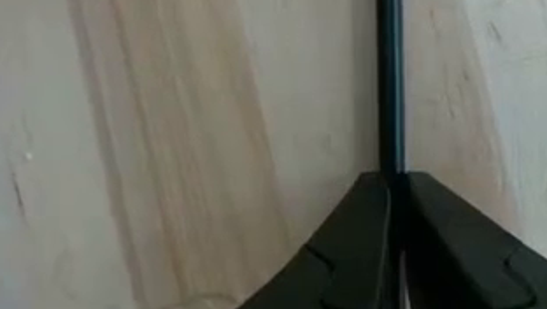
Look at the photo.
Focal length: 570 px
distance from camera to the thin dark brush located at <390, 23>, in centimeters?
=> 9.0 cm
distance from the spot at pixel <321, 113> to the thin dark brush located at <390, 23>, in centimeters?
=> 1.8 cm
Determine the distance from the spot at pixel <132, 162> to the spot at pixel <314, 185>. Report lengths in centimeters.
=> 3.1 cm
The spot at pixel <432, 64> to the spot at pixel <207, 276>, how far, in centimeters?
=> 5.1 cm
How far from the camera would you say the spot at pixel <207, 276> is, in centimeters?
=> 9.9 cm
Are the camera and the spot at pixel <321, 113> separated by more than 20 cm? Reply YES or NO.
=> NO
